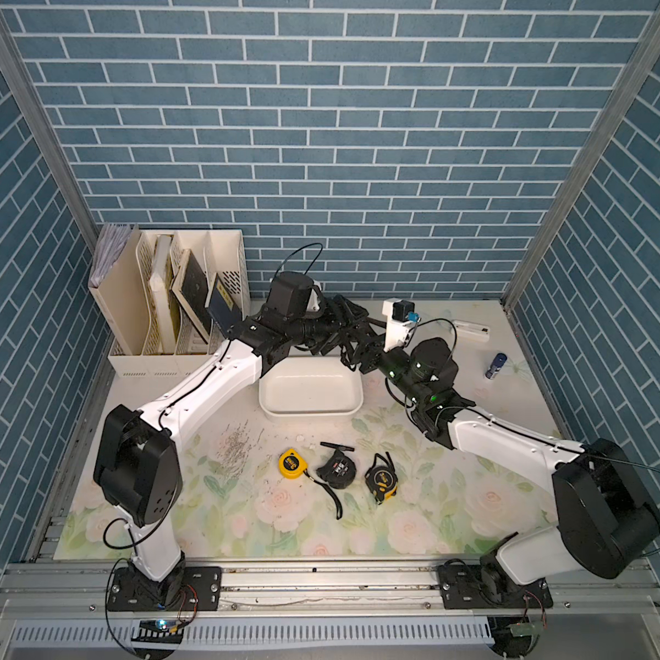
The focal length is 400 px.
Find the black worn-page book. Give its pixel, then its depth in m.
(189, 289), 1.004 m
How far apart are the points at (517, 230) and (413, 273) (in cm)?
28.9
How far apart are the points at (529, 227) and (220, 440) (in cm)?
96.2
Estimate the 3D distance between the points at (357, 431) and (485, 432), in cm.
41.4
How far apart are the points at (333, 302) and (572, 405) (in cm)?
70.7
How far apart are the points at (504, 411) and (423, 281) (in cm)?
43.4
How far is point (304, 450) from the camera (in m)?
0.94
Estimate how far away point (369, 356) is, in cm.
72.2
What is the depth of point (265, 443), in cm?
94.2
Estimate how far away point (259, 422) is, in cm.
97.1
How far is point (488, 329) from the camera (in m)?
1.14
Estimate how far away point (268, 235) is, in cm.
109.4
